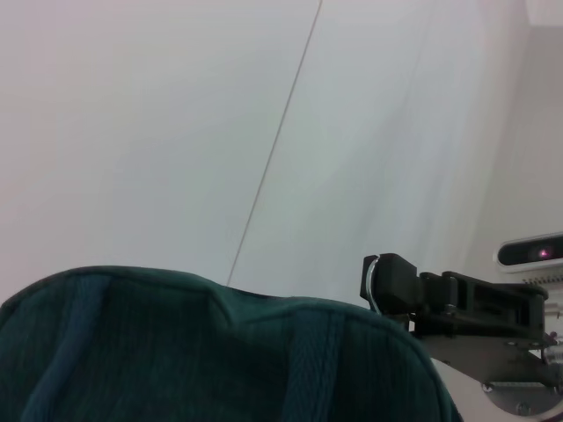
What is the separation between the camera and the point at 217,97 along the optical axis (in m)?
0.578

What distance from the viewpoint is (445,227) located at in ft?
4.237

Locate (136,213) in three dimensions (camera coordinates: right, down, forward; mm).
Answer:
(-134, 0, 518)

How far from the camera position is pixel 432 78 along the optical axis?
3.475 feet

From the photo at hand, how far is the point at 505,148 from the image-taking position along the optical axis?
5.076ft

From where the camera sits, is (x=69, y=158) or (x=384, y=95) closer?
(x=69, y=158)

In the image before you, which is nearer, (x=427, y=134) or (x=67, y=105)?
(x=67, y=105)

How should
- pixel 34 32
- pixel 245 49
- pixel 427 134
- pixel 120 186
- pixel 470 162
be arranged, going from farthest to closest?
pixel 470 162 > pixel 427 134 > pixel 245 49 > pixel 120 186 > pixel 34 32

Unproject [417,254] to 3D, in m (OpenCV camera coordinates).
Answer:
(0.308, 0.090, 1.172)

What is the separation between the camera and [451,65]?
3.696 feet

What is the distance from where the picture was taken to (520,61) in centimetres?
154.2

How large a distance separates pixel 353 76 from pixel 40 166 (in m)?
0.511

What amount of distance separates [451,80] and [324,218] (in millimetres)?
531

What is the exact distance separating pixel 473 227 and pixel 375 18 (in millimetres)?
834

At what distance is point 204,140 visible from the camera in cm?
57.3

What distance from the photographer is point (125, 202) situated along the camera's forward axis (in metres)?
0.504

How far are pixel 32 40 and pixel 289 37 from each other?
0.337 m

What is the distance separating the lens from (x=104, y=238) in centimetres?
49.4

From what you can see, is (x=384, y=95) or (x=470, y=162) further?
(x=470, y=162)

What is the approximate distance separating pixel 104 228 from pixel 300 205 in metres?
0.323

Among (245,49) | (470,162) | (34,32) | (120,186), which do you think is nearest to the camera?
(34,32)

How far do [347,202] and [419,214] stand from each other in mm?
329

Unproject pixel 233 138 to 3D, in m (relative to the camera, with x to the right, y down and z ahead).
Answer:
(-0.048, -0.086, 0.611)
